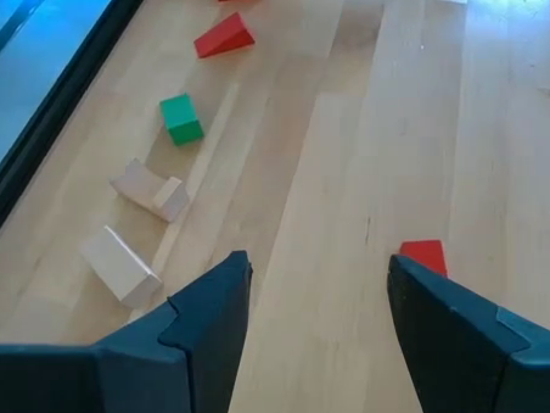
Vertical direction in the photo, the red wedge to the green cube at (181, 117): down.
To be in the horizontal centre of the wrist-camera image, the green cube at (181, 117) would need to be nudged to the right.
